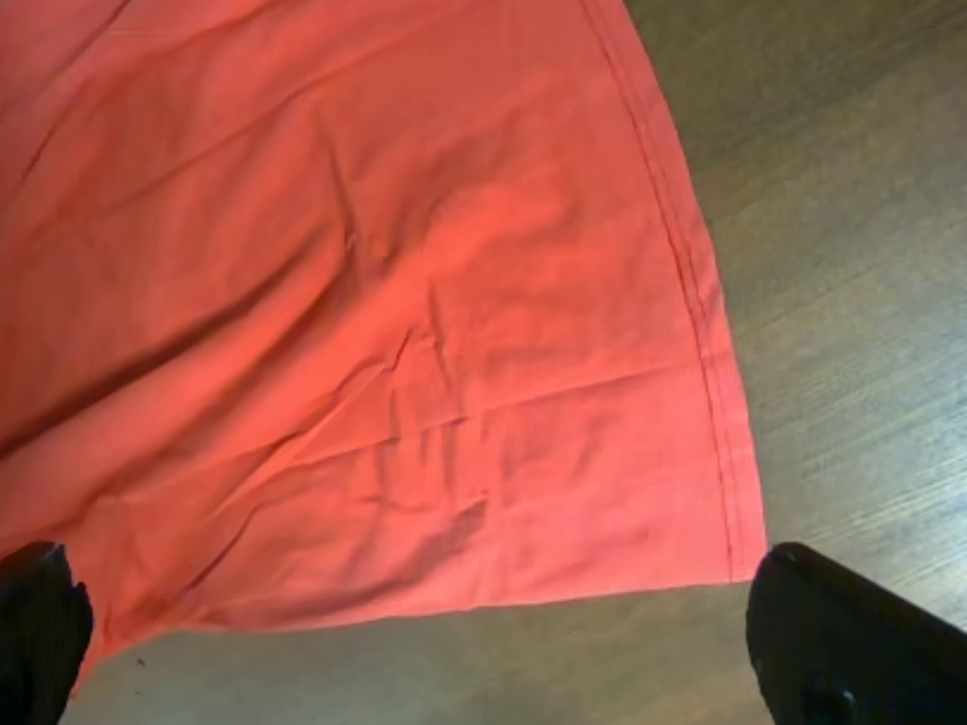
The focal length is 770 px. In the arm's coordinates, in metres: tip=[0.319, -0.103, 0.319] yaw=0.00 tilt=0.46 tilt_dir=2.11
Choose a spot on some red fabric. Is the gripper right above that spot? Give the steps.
Red fabric: at (234, 269)
Going straight down, the gripper lands at: (568, 345)
Gap right in the picture ≈ -0.195 m
Gap up in the picture ≈ 0.040 m
Picture right, in the arm's axes = (cos(yaw), sin(yaw)) = (cos(0.00), sin(0.00)) = (1.000, 0.000)
Picture up, in the arm's axes = (-sin(yaw), cos(yaw)) = (0.000, 1.000)
Move = gap right × picture right + gap up × picture up = -0.195 × (1.000, 0.000) + 0.040 × (0.000, 1.000) = (-0.195, 0.040) m
New position = tip + move = (0.319, -0.103) + (-0.195, 0.040) = (0.124, -0.063) m
Distance to move = √((-0.195)² + 0.040²) = 0.199 m
Lined up (within 0.02 m)? 0.199 ≥ 0.02, so no
